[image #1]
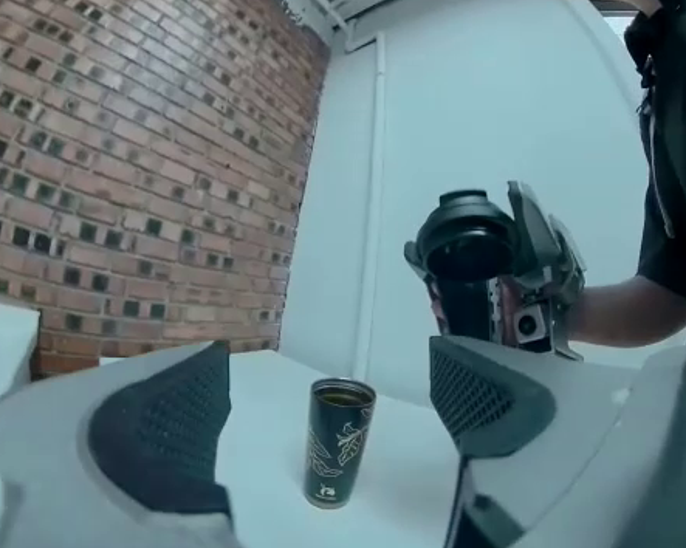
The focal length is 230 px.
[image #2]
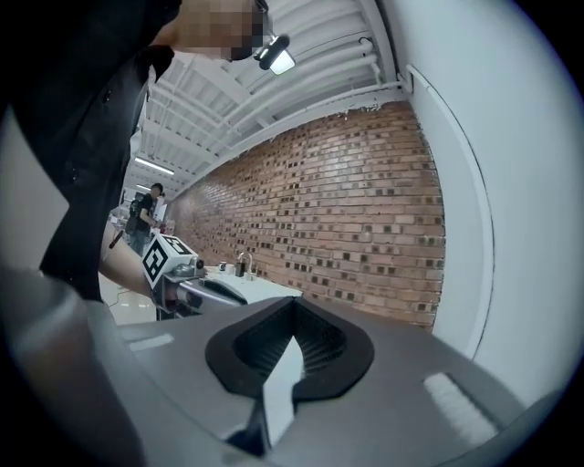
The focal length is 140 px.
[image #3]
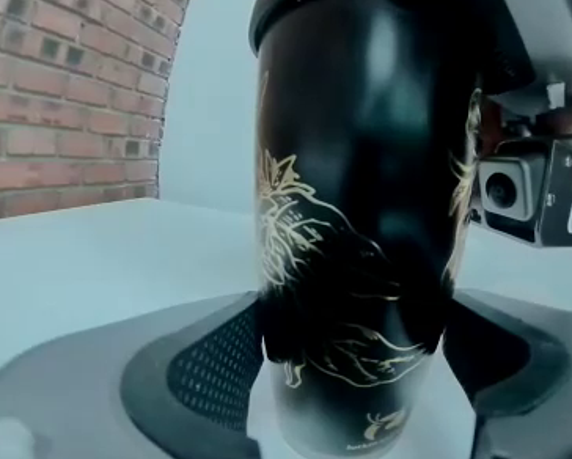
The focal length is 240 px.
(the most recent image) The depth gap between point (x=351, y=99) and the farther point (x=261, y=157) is 2.5 cm.
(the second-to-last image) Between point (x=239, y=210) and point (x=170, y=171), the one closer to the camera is point (x=239, y=210).
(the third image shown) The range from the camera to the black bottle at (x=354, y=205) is 6.4 cm.
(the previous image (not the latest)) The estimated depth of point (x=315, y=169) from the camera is 107.8 cm.
